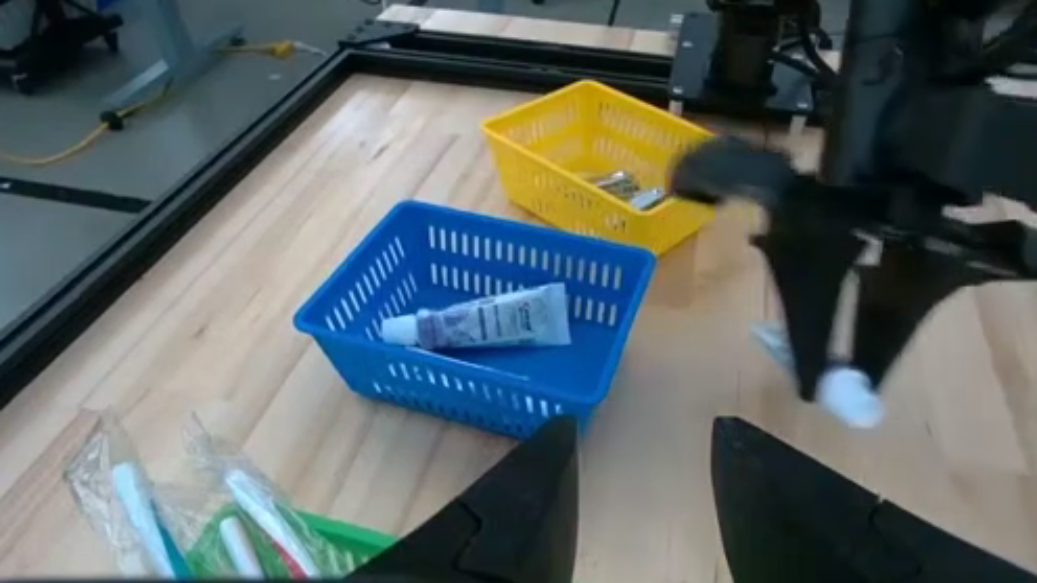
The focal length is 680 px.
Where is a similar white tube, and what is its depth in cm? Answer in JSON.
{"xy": [477, 324], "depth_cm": 36.9}
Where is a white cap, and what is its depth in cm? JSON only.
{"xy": [847, 393], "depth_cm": 29.2}
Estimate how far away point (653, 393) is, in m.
0.367
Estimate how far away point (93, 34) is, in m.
2.585
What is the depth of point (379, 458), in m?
0.329
